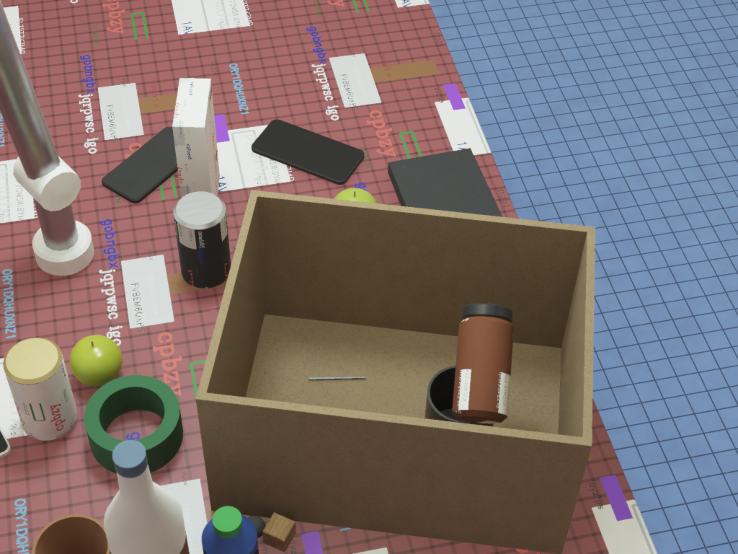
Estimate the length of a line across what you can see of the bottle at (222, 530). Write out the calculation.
Real span: about 5.5 cm
Opposite edges: (203, 530), (256, 530)
Span in pixels = 256 - 203 = 53 px
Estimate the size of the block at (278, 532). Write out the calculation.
Real span: about 3.6 cm
Opposite edges: (272, 547), (285, 517)
Span in pixels = sqrt((285 - 272)^2 + (547 - 517)^2) = 33 px
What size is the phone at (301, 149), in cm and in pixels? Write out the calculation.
Real span: about 15.2 cm
Opposite edges: (261, 134), (355, 169)
Span in pixels = sqrt((355 - 261)^2 + (169 - 134)^2) = 100 px
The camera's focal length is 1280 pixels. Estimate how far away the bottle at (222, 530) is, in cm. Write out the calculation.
Depth = focal length * real span / span in pixels = 1280 * 5.5 / 53 = 132.8 cm
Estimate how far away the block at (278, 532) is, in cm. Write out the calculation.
Depth = focal length * real span / span in pixels = 1280 * 3.6 / 33 = 139.6 cm
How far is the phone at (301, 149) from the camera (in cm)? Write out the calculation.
Depth = focal length * real span / span in pixels = 1280 * 15.2 / 100 = 194.6 cm
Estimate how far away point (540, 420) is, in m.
1.547
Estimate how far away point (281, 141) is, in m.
1.849
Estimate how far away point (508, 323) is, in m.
1.417
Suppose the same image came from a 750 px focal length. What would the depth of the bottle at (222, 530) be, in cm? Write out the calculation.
Depth = focal length * real span / span in pixels = 750 * 5.5 / 53 = 77.8 cm
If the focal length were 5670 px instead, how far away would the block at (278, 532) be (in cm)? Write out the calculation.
Depth = focal length * real span / span in pixels = 5670 * 3.6 / 33 = 618.5 cm
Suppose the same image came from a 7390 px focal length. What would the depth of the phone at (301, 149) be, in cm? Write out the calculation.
Depth = focal length * real span / span in pixels = 7390 * 15.2 / 100 = 1123.3 cm
